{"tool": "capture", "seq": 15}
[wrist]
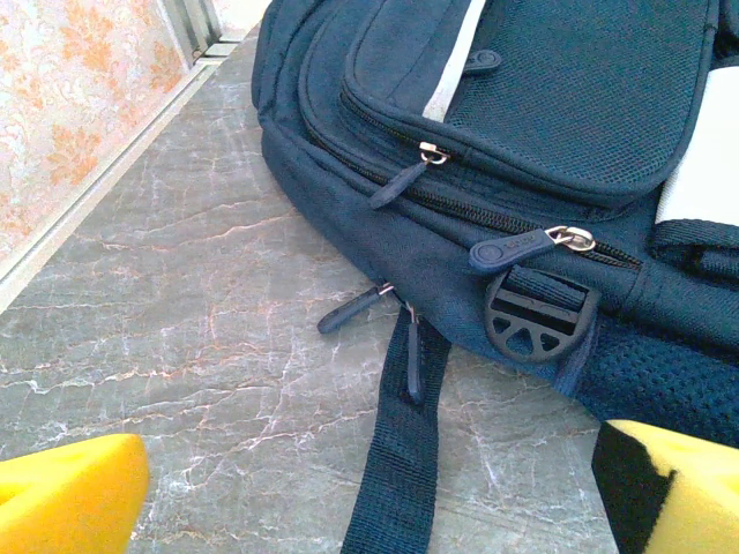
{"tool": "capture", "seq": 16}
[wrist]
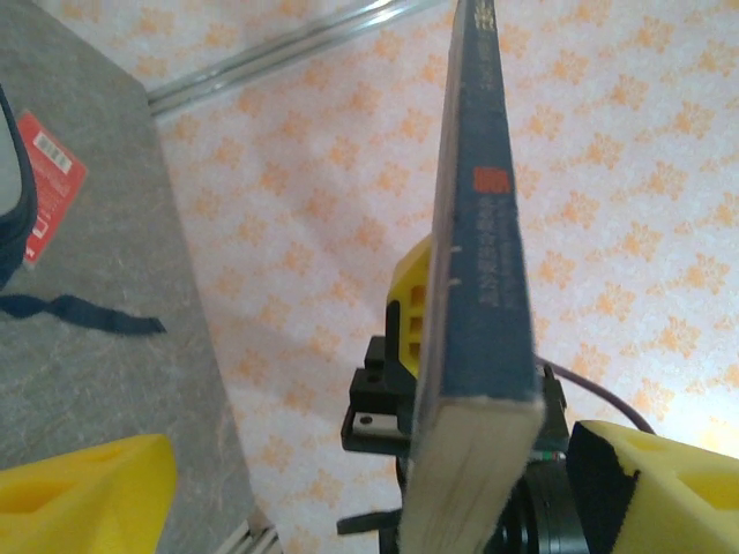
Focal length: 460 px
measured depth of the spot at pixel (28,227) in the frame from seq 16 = 32cm
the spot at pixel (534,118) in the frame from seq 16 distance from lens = 68cm
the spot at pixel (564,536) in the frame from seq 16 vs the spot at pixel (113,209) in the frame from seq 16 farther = the spot at pixel (113,209) in the frame from seq 16
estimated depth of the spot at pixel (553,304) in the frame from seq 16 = 66cm
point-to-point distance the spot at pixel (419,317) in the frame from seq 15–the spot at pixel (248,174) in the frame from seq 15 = 15cm
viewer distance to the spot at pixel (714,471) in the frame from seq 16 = 7cm
